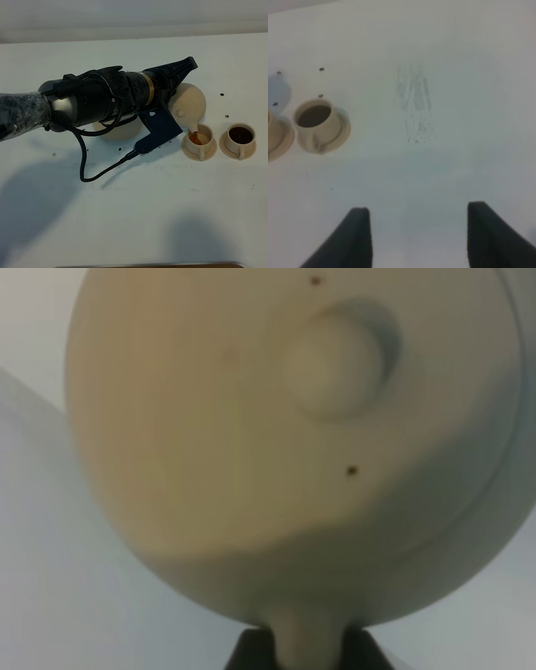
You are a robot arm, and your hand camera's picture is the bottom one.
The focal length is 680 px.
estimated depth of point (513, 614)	30.4 centimeters
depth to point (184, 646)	40.8 centimeters
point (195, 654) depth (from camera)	40.7 centimeters
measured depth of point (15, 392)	42.1 centimeters
